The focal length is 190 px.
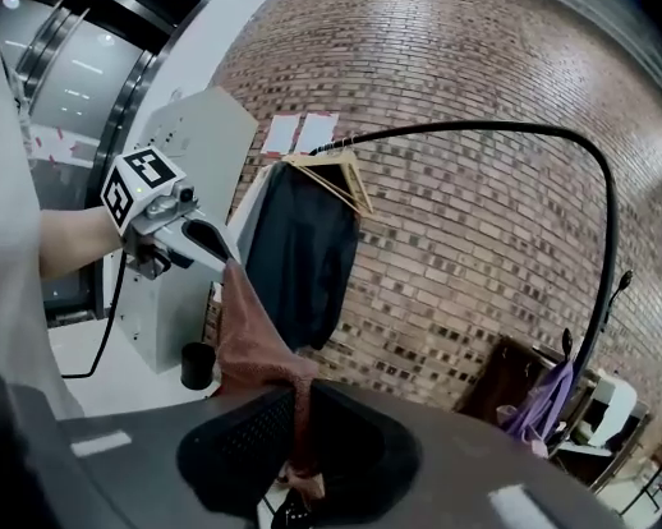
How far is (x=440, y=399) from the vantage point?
885mm

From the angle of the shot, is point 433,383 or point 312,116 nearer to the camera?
point 433,383

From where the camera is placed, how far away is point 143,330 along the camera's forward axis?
91.4 centimetres

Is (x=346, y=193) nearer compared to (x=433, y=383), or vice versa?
(x=346, y=193)

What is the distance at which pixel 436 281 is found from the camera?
920 millimetres

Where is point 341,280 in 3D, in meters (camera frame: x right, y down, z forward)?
(0.047, 0.068, 0.828)

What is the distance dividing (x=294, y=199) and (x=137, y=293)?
1281 millimetres

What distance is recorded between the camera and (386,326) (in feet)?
3.21

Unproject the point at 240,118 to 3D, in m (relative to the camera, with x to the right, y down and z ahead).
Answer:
(-0.549, -0.968, 1.027)

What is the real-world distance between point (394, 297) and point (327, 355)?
1.684ft

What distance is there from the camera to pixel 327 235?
0.72 metres

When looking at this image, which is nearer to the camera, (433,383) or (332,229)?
(332,229)

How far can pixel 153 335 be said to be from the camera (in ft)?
2.91

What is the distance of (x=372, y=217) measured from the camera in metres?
1.00

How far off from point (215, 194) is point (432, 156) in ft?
4.19

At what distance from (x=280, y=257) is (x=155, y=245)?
0.37 metres

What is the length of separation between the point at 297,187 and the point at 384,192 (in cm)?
57.5

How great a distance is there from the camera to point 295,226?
0.58 metres

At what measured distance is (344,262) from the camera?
0.81 meters

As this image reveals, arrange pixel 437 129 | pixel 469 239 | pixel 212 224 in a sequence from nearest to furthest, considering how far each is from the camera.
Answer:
pixel 212 224 < pixel 437 129 < pixel 469 239

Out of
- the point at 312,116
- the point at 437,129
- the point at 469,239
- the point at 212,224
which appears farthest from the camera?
the point at 312,116

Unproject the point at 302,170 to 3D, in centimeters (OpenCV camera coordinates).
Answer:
(-8.1, -28.2, 55.0)

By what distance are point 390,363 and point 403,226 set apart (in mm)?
732
